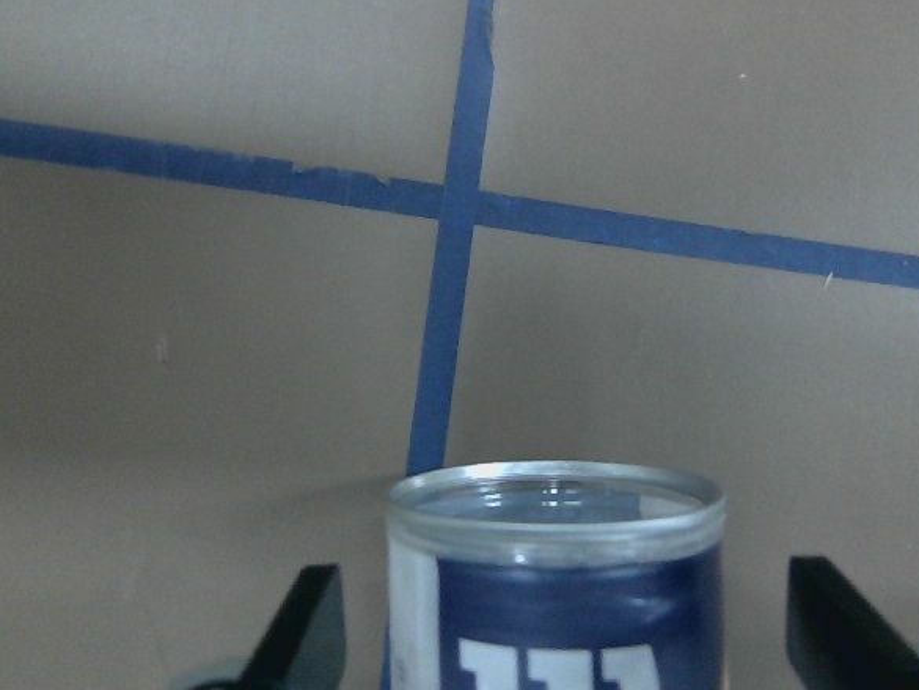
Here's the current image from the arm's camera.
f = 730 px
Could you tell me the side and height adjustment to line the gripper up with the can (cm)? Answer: right by 0.9; down by 2.1
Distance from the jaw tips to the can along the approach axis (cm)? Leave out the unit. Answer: 2.2
